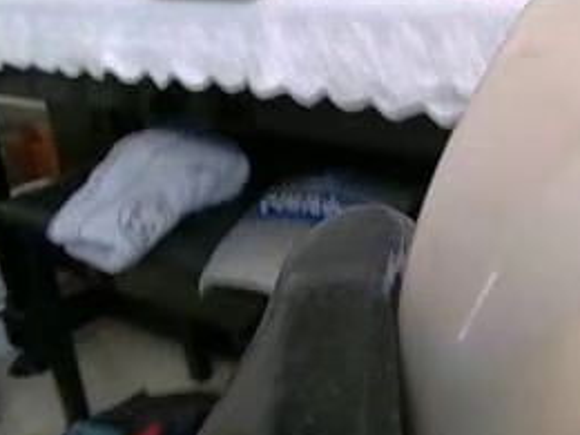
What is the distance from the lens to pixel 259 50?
3.044 feet

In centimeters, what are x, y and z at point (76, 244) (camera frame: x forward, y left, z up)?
(109.0, 24.5, -3.2)

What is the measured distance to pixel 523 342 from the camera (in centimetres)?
6.2

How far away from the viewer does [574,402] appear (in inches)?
2.50

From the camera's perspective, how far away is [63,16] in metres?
1.158

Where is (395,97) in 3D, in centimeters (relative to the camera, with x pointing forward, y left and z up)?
(83.1, -9.9, 11.1)

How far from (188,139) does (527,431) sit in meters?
1.111

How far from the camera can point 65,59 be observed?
3.816ft

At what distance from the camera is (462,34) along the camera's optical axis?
2.545ft

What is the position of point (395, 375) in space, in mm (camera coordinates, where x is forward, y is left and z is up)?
(69, -8, -12)

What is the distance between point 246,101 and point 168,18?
13.0cm

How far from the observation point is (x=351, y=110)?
0.874m

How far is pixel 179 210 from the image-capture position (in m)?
1.110

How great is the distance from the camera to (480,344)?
0.209ft
